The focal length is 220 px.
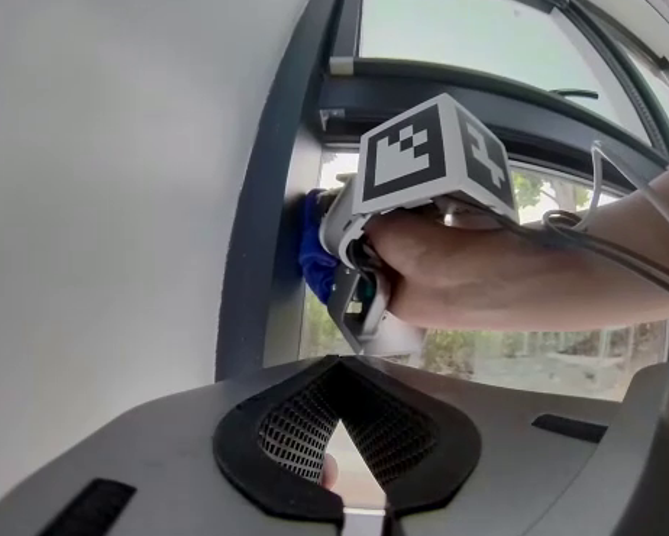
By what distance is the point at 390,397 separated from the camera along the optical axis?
0.07 m

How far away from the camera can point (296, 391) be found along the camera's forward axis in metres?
0.08

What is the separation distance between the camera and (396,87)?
26.4 centimetres

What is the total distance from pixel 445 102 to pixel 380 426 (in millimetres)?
155

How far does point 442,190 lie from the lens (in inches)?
3.33

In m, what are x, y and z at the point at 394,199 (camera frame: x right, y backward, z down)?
(0.030, -0.103, -0.034)

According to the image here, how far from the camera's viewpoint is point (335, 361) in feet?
0.34

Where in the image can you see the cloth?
(312, 248)

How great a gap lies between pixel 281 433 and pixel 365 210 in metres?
0.11

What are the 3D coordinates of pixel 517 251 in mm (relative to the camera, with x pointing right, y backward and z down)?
(95, -94, -7)

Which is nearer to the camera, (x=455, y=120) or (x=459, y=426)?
(x=459, y=426)

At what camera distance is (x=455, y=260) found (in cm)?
11.5

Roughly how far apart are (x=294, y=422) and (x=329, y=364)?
0.108ft

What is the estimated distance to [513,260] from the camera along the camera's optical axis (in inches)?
3.76

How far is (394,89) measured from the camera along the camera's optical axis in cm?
26.4

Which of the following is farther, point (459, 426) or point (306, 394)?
point (306, 394)

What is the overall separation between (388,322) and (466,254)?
0.09m
